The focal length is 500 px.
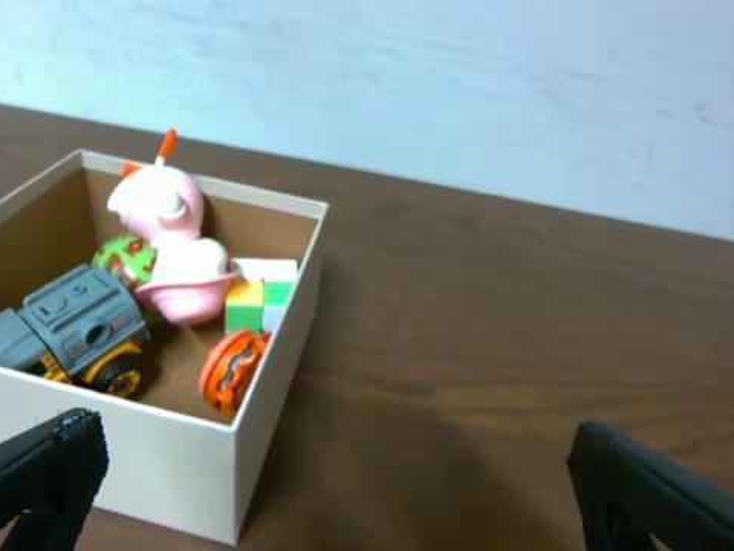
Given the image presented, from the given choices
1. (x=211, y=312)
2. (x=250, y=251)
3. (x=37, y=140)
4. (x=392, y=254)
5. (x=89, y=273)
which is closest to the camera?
(x=89, y=273)

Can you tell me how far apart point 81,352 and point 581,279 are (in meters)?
0.441

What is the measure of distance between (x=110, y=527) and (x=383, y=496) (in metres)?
0.145

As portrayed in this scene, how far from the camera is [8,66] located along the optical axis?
559mm

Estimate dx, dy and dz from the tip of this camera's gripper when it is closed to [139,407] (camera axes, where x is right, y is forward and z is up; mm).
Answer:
(-81, 90, -17)

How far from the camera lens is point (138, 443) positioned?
0.654 ft

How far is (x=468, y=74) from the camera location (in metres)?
0.517

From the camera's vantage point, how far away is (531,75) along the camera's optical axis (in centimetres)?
51.4

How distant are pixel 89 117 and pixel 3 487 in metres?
0.638

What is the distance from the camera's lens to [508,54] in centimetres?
50.3

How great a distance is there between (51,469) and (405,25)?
1.674 feet

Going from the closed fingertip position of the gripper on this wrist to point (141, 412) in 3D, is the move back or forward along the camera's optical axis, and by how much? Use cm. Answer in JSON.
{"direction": "forward", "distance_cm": 9.1}

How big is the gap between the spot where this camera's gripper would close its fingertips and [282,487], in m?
0.206

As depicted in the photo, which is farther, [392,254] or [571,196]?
[571,196]

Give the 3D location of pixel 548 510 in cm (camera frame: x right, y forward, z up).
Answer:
(10.6, 29.8, -13.8)

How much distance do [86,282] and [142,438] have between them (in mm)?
111

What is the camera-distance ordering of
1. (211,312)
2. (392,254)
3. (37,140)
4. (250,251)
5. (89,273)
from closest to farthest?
(89,273) < (211,312) < (250,251) < (392,254) < (37,140)

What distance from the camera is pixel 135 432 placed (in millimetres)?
194

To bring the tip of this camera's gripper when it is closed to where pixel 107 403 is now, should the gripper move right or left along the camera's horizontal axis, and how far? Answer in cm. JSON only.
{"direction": "left", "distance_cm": 9.4}

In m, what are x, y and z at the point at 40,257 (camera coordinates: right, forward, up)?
(-0.214, 0.310, 0.012)

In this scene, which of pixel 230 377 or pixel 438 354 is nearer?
pixel 230 377

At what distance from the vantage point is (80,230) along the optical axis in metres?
0.346

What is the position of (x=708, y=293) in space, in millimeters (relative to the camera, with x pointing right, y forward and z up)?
(344, 521, -18)

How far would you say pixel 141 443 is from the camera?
0.653 feet

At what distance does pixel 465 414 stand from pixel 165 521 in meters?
0.198

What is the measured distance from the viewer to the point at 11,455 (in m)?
0.073

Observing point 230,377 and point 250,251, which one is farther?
point 250,251
